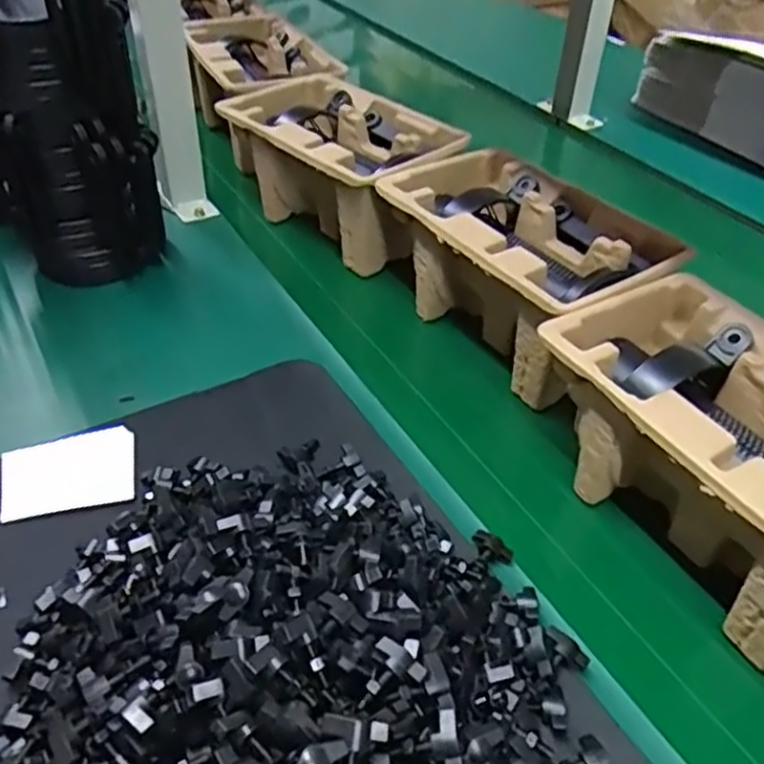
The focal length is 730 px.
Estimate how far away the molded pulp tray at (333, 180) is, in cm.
73.2
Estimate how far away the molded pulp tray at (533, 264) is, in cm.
60.0
